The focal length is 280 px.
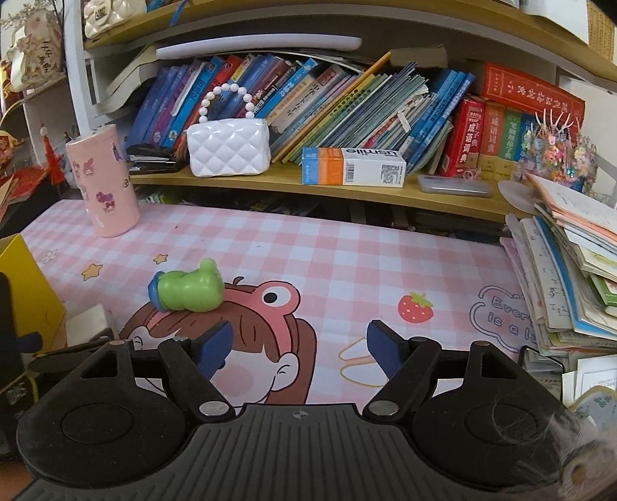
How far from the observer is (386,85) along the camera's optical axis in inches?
13.37

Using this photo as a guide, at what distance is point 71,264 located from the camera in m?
0.329

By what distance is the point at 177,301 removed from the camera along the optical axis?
0.816ft

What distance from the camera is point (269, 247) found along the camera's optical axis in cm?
34.7

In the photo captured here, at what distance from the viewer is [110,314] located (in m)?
0.246

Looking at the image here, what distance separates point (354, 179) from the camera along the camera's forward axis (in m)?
0.378

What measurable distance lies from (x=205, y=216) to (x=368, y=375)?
315mm

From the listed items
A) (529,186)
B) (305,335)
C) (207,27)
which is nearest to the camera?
(305,335)

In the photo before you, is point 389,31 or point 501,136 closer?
point 389,31

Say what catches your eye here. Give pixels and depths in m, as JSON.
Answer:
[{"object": "green toy", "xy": [189, 287], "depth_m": 0.246}, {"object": "orange-blue box", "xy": [353, 168], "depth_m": 0.370}, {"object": "white quilted purse", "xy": [228, 148], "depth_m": 0.390}, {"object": "cube", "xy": [87, 324], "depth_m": 0.216}]

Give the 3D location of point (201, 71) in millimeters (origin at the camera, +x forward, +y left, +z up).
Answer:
(378, 157, 298)

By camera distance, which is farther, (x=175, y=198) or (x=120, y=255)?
(x=175, y=198)

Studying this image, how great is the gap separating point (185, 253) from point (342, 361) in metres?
0.232

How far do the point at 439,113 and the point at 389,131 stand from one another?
0.272 ft

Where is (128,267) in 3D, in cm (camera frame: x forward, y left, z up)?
(32.2, 21.6, -1.5)

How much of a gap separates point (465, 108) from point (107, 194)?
520 millimetres

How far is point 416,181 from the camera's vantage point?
0.391m

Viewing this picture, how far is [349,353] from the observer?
0.762 ft
